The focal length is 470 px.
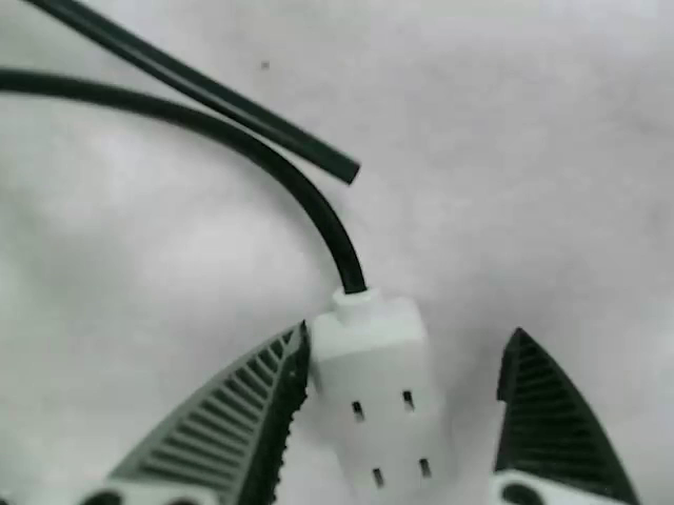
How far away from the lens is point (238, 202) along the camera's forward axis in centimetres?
12.8

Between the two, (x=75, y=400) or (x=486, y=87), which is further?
(x=75, y=400)

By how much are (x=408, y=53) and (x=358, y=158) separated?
2.7 centimetres

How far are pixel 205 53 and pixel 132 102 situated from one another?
0.85 inches

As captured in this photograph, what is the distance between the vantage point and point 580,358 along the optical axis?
142 millimetres

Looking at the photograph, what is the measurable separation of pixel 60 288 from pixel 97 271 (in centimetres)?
1.2

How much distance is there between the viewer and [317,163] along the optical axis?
11.6 centimetres

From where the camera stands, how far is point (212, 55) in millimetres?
115

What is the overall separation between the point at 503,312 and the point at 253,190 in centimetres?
7.9

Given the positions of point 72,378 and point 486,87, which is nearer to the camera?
point 486,87

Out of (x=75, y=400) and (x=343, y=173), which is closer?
(x=343, y=173)

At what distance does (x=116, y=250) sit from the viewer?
133 mm

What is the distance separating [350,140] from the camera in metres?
0.121

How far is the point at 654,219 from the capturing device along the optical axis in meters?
0.128

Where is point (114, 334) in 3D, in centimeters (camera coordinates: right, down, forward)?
(-6.8, 2.4, 14.5)

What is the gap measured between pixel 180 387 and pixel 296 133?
8.9 centimetres

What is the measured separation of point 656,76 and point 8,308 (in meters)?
0.183

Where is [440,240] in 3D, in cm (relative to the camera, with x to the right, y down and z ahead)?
(2.8, -0.4, 12.9)

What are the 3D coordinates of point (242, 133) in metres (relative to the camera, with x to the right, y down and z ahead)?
(-0.023, -0.029, 0.113)

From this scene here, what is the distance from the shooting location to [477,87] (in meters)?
0.116

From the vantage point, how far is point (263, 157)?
0.115 metres
